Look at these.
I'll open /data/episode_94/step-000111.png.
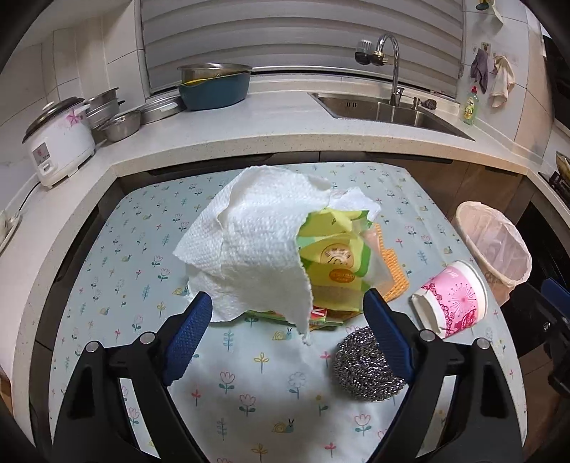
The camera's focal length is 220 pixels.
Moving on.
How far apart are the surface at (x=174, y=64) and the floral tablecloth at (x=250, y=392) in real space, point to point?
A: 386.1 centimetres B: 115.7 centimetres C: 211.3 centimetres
B
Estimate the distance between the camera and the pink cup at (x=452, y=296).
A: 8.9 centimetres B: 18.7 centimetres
B
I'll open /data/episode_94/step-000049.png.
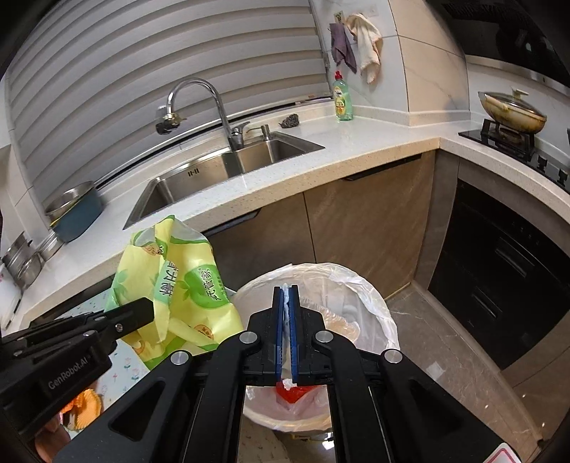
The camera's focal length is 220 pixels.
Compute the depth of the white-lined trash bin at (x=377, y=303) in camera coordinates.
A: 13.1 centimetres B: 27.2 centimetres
B
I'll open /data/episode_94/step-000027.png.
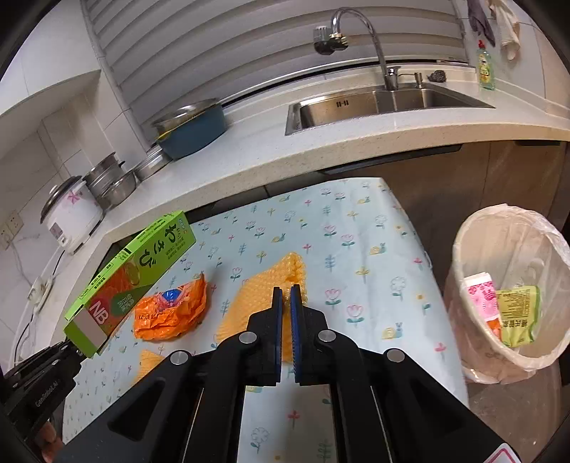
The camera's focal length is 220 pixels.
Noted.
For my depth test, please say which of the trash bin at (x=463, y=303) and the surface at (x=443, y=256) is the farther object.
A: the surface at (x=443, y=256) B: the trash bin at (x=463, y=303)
A
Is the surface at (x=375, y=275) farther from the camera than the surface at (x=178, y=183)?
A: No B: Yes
A
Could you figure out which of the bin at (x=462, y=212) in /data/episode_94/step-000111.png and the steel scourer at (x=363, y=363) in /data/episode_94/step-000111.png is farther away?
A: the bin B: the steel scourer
A
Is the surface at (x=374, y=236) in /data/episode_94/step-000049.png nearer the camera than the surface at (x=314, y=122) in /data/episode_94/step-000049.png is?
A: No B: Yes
B
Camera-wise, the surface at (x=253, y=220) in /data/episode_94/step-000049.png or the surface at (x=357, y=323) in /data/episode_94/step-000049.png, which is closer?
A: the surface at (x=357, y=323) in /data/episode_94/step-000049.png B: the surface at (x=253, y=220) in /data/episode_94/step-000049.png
A
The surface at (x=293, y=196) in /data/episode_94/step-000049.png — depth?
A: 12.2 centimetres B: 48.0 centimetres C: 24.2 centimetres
B
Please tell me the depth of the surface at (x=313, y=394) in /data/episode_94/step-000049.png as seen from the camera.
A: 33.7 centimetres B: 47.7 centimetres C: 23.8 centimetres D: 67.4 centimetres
A
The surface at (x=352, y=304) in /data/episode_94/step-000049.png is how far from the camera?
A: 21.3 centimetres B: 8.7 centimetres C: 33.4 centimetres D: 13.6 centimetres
C
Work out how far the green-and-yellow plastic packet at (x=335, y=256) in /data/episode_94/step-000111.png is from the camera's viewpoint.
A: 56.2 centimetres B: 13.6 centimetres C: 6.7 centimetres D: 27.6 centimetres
B
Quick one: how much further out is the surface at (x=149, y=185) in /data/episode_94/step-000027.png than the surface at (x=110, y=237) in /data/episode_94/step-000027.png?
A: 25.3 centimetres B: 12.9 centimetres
B
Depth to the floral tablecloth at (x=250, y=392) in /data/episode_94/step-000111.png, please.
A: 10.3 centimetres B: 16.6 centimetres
B
